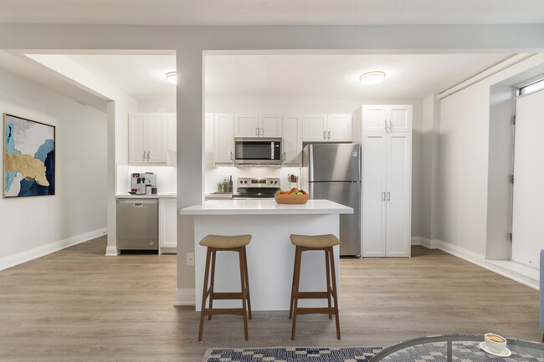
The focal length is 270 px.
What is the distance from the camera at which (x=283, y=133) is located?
15.5ft

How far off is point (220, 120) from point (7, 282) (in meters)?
3.47

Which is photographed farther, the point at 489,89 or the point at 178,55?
the point at 489,89

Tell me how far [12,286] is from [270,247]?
116 inches

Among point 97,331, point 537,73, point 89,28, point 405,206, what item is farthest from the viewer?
point 405,206

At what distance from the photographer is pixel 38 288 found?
2947 millimetres

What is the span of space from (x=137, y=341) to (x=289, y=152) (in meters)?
3.47

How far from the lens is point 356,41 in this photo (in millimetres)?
2582

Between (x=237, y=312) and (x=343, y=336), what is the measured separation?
2.70 feet

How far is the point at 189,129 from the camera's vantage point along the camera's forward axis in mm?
2639

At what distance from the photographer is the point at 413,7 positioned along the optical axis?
2.27m

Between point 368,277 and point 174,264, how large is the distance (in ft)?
8.54

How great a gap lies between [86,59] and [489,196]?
5.56 m

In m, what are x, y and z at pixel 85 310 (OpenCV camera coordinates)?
(-1.69, 1.18, 2.45)

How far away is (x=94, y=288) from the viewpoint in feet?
9.67

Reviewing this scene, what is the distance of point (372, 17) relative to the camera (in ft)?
7.98

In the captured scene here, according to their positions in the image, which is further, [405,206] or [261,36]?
[405,206]

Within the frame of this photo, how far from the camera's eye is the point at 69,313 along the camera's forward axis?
239 centimetres

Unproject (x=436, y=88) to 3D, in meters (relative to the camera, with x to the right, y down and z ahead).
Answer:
(2.69, -1.52, 4.43)

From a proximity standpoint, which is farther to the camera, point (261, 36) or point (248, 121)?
point (248, 121)

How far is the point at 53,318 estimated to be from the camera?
7.55ft

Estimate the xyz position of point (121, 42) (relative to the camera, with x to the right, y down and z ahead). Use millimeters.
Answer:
(-1425, -1318, 2568)

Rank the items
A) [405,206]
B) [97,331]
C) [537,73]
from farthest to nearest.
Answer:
[405,206] → [537,73] → [97,331]
